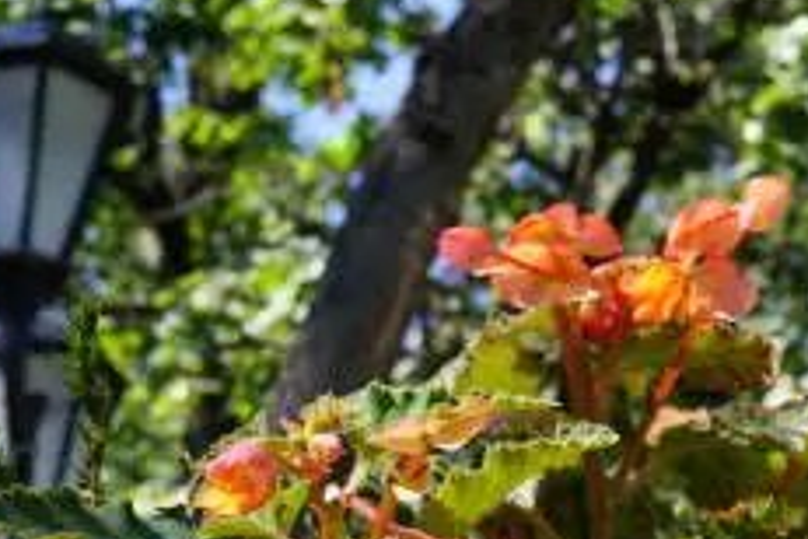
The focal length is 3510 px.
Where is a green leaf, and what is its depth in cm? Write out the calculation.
Pixel: (508, 474)
Endpoints: (428, 512), (606, 428)
Size in pixels = √((606 - 428)² + (512 - 428)²) = 197 px
True size ≈ 5.8 cm
Depth = focal length × true size / size in pixels = 3510 × 5.8 / 197 = 103.3 cm
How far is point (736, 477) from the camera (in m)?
1.22
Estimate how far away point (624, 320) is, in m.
1.18
